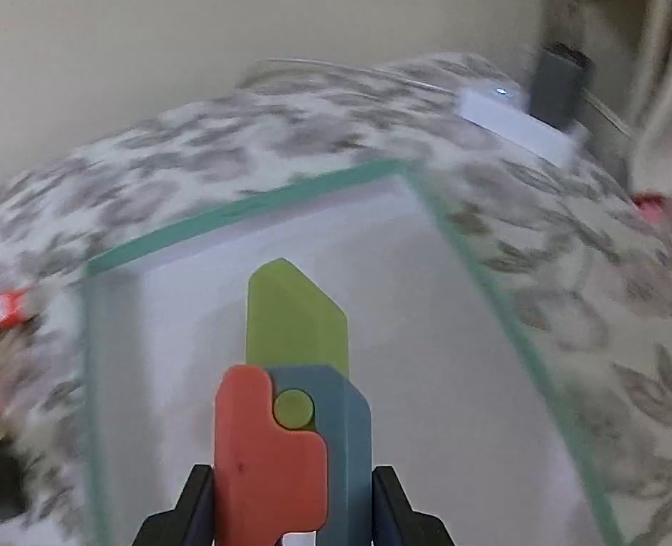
Seen from the camera, point (373, 377) lies at a depth of 9 in.
Point (5, 314) is at a depth of 10 in.
Of point (569, 352) and point (549, 495), the one sitting further away is point (569, 352).
The distance from the camera to point (280, 541) is 4 in.
